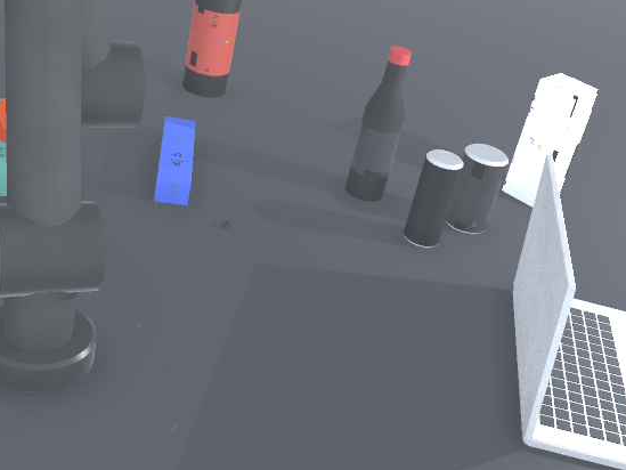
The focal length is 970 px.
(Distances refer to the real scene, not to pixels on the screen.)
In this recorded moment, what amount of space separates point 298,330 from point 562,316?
1.063 feet

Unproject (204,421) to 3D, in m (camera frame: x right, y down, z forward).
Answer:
(-0.108, 0.187, 0.976)

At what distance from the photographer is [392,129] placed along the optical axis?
139.8 centimetres

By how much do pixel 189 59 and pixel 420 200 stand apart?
1.732ft

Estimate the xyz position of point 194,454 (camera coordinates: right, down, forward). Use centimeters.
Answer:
(-11.3, 21.0, 93.4)

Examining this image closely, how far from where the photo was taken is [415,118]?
5.828ft

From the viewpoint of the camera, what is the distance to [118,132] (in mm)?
1476

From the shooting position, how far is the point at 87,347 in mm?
983

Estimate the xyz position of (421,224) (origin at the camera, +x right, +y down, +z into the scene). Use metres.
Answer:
(0.151, -0.015, 1.347)

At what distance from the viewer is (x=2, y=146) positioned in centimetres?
125.2

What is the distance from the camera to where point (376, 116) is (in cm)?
138.8

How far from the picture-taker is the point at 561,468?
1.024 m

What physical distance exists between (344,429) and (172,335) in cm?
22.2

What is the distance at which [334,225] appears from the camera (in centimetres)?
137.1

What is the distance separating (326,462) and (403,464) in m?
0.080

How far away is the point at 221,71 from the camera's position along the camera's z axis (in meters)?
1.644
